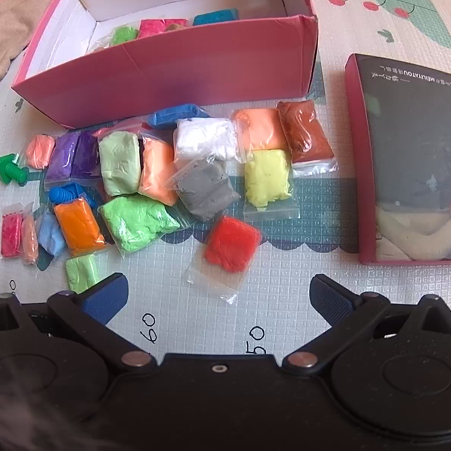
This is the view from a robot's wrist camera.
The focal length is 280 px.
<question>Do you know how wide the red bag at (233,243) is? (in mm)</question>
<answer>Close to 43 mm.</answer>
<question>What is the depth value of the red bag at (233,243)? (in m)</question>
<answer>It's roughly 0.24 m from the lens.</answer>
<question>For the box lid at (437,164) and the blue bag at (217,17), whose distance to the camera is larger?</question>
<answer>I'd go with the blue bag.</answer>
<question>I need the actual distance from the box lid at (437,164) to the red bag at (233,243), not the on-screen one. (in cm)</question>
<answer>They're about 20 cm apart.</answer>
